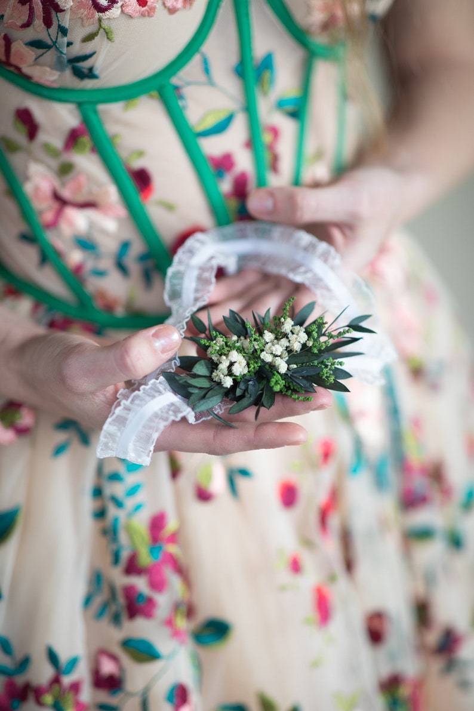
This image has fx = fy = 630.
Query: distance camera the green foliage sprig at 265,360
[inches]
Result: 12 inches
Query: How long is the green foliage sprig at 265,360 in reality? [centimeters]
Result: 10 centimeters
